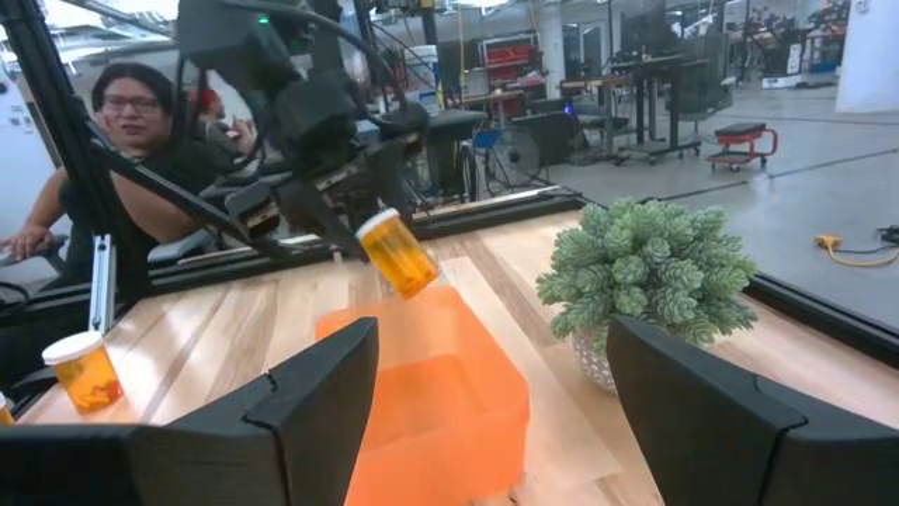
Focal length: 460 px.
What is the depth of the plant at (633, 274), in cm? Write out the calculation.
Actual size ≈ 15.1 cm
Endpoints: (537, 284), (753, 263)
Size in pixels = √((753 − 537)² + (284 − 263)²) = 217 px
Distance from the camera = focal length × actual size / size in pixels = 460 × 15.1 / 217 = 32.0 cm
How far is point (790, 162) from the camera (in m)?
3.361
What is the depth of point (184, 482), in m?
0.042
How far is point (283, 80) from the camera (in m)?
0.350
